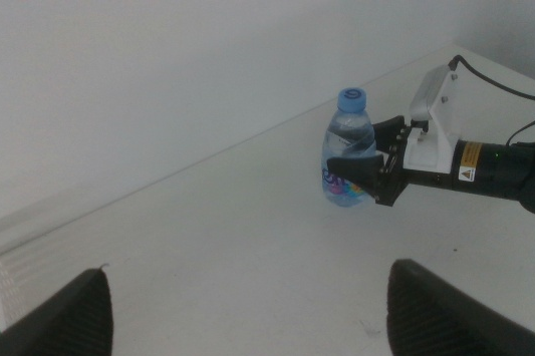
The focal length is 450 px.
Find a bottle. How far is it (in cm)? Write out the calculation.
Pixel: (349, 138)
Opposite edges: (322, 147), (374, 147)
Span in the image = 374 - 322 = 52 px
Real span ≈ 6.1 cm
Depth = focal length × real span / span in the image = 450 × 6.1 / 52 = 52.8 cm
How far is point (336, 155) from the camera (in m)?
0.548
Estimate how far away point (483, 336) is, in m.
0.079
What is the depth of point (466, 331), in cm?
8.3
